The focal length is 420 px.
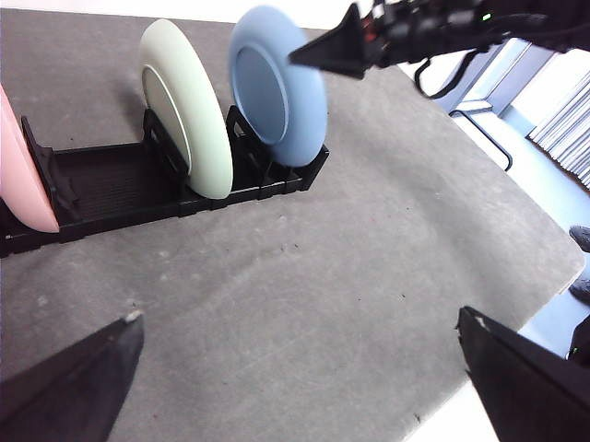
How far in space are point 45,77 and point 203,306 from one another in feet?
1.30

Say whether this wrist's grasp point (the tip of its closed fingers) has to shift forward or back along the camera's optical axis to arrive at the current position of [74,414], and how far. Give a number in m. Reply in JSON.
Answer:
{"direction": "back", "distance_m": 0.031}

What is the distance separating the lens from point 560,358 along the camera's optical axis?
9.0 centimetres

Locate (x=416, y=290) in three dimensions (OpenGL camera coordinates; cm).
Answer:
(16.3, -9.9, -59.9)

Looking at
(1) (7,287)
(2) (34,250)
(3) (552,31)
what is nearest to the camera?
(3) (552,31)

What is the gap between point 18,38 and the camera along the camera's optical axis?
1.966ft

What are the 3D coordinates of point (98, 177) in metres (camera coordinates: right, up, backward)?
(-0.241, 0.052, -0.497)

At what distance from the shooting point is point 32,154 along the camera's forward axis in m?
0.43

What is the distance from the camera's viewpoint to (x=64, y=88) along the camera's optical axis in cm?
57.3

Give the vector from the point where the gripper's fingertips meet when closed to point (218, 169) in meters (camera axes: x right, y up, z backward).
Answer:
(-0.086, 0.082, -0.302)

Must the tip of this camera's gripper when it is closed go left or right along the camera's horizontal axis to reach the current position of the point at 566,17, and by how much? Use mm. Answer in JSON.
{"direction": "right", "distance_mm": 216}

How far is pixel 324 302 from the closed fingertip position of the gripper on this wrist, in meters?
0.40

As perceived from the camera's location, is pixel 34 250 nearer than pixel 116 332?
No

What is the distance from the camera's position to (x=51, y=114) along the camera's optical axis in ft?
1.76

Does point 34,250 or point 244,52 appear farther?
point 244,52

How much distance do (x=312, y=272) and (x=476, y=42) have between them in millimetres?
314

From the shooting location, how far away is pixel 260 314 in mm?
470

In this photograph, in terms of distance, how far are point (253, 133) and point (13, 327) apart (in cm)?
33.8

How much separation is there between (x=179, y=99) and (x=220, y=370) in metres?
0.27

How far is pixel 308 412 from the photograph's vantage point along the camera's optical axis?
0.42 meters

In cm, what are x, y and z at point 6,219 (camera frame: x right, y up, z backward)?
(-27.1, 0.2, -38.6)

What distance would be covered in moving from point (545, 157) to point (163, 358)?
359.0 centimetres

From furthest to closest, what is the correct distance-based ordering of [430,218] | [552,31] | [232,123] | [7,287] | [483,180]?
1. [483,180]
2. [430,218]
3. [232,123]
4. [7,287]
5. [552,31]

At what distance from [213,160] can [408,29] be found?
0.732ft

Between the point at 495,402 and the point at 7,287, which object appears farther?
the point at 7,287

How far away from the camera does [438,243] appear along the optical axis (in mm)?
691

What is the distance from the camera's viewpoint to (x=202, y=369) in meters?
0.41
